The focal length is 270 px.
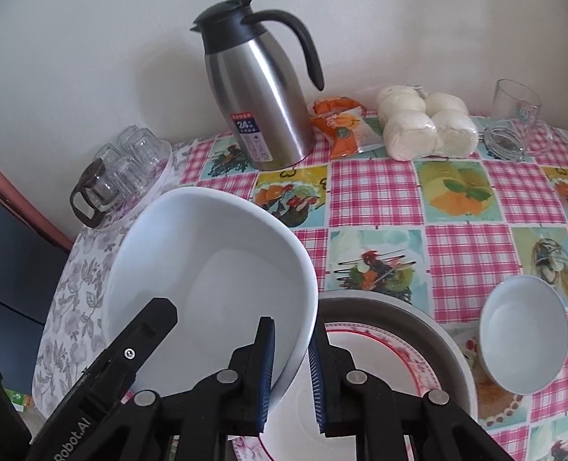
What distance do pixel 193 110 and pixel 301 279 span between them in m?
0.56

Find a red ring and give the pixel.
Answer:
(374, 366)

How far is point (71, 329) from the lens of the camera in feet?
1.27

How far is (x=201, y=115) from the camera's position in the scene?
0.55m

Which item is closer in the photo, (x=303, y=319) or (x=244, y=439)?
(x=303, y=319)

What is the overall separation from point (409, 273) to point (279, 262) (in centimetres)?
21.1

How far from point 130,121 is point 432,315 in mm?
740

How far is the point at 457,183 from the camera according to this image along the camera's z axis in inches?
12.52

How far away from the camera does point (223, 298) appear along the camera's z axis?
15.4 centimetres

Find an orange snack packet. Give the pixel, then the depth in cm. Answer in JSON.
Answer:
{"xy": [339, 124], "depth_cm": 38.8}

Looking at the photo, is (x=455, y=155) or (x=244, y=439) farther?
(x=455, y=155)

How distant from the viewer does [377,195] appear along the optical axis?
34.6 centimetres

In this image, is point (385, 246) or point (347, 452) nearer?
point (347, 452)

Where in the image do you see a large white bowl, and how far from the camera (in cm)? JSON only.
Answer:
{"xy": [213, 278], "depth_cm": 15.7}

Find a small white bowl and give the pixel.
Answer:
(523,340)

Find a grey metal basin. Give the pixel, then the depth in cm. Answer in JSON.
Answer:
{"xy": [445, 340], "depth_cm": 17.5}

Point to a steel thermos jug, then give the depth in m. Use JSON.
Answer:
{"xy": [261, 93], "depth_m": 0.333}

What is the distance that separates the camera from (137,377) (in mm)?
112

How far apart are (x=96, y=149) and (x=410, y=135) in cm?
81.9

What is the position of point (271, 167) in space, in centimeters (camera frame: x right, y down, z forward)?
(-2.1, -10.3, 43.5)

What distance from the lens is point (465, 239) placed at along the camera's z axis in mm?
275

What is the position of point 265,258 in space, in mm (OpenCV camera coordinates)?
(-9, 14, 134)

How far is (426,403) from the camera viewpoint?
0.192ft
